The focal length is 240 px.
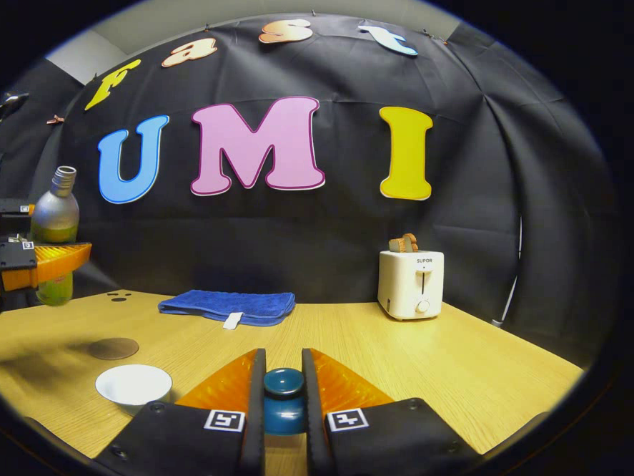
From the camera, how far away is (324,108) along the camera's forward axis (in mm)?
567

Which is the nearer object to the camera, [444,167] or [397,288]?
[397,288]

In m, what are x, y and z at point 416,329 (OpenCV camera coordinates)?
(0.218, 0.212, 0.418)

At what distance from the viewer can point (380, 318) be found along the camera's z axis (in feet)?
1.68

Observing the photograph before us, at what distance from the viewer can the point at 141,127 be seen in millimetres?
516

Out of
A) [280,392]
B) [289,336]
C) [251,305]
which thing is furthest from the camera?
[251,305]

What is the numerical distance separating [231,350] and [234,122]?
25.80 inches

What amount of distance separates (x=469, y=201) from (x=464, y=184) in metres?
0.06

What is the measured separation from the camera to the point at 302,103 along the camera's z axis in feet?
1.83

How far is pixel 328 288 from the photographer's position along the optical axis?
66.8 centimetres

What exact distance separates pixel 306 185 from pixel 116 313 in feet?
2.21

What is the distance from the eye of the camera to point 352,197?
24.35 inches

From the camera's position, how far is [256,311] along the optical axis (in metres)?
0.51

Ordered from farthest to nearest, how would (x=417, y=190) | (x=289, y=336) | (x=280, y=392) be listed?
1. (x=417, y=190)
2. (x=289, y=336)
3. (x=280, y=392)

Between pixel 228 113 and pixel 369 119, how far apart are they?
1.354 ft

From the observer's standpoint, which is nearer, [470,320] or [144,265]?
[470,320]

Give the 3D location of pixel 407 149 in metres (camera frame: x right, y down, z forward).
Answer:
(0.272, -0.291, 0.585)

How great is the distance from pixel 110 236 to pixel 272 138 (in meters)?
0.70

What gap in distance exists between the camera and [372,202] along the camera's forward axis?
623 millimetres

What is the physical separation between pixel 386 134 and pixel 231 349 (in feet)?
2.32

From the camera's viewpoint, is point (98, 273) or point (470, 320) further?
point (98, 273)

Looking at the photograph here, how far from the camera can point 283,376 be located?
0.327ft

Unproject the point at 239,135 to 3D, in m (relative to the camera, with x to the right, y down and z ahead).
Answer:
(-0.209, -0.336, 0.565)
